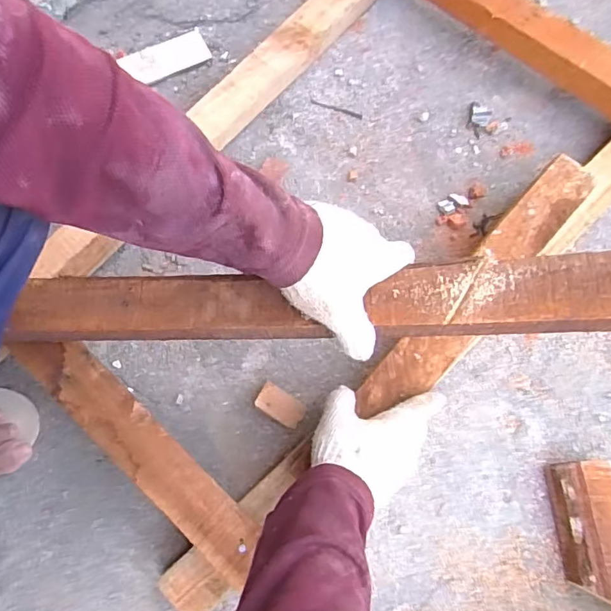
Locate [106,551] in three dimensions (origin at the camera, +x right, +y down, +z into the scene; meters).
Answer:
(-0.212, 0.263, 0.493)

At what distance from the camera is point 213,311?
428 millimetres

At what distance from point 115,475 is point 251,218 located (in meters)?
0.358

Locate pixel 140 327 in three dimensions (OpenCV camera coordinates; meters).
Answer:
(-0.149, 0.021, 0.427)

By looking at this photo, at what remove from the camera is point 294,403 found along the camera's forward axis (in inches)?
22.16

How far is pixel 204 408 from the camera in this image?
562 mm

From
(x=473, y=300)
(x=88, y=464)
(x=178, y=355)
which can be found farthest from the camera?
(x=178, y=355)

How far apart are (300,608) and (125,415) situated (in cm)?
26.4

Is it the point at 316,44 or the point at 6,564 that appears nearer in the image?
the point at 6,564

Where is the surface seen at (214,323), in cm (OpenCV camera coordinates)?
(-8.1, 1.7, 42.5)

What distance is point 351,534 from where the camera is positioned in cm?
35.9

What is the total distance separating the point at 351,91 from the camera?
0.744m

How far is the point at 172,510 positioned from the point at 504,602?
1.159 ft

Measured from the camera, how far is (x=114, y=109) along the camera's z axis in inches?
10.54

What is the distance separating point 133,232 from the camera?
335 mm

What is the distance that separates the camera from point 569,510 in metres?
0.538

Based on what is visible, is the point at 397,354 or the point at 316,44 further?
the point at 316,44

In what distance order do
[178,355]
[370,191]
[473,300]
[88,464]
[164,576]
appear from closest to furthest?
1. [473,300]
2. [164,576]
3. [88,464]
4. [178,355]
5. [370,191]

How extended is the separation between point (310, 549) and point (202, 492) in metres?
0.158

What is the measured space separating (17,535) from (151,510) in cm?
14.4

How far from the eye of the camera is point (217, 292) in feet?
1.424

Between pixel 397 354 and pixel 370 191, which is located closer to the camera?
pixel 397 354

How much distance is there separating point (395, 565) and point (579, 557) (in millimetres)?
179
